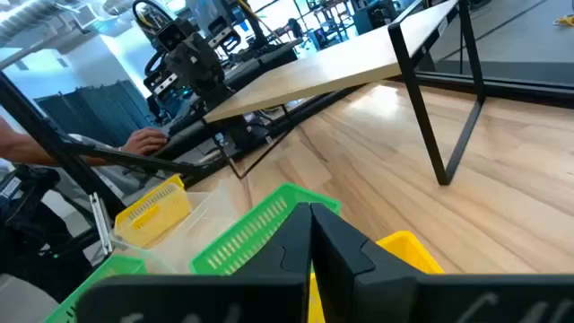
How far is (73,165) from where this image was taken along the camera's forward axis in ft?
2.17

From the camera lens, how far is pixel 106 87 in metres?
3.97

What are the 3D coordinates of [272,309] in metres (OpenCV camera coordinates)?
(-0.001, 0.018, 0.035)

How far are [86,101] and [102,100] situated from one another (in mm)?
189

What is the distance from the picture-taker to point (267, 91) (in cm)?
45.7

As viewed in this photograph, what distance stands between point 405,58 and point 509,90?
0.23 meters

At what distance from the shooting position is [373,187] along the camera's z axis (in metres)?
0.38

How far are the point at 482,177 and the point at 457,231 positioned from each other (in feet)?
0.26

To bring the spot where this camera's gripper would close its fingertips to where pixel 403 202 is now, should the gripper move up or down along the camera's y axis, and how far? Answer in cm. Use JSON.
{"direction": "down", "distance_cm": 2.5}

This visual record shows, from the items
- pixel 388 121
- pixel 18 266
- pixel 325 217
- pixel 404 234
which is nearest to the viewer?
pixel 325 217

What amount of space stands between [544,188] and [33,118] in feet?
2.81

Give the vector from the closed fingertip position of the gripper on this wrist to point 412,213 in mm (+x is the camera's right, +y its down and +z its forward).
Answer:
(126, 34, 200)

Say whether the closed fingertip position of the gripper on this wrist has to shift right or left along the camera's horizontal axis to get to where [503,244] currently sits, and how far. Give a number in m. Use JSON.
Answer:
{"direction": "right", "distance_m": 0.168}

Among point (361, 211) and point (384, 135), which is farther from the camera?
point (384, 135)

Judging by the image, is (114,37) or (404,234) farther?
(114,37)

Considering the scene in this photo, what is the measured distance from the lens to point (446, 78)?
19.85 inches

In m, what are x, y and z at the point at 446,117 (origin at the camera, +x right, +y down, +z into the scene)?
(0.241, -0.068, 0.428)

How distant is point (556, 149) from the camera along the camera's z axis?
0.29 metres

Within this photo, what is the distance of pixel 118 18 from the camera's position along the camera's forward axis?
3.92m

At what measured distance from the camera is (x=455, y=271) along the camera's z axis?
0.23 meters

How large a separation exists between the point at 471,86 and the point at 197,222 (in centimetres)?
51.5

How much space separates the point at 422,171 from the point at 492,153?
75 millimetres

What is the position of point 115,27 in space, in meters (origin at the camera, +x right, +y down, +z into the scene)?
(-2.298, -1.860, 3.917)

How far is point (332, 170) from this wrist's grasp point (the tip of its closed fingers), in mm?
363

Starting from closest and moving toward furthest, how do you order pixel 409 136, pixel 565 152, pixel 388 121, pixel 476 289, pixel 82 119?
1. pixel 476 289
2. pixel 565 152
3. pixel 409 136
4. pixel 388 121
5. pixel 82 119

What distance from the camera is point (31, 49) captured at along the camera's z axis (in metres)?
3.47

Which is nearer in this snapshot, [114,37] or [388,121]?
[388,121]
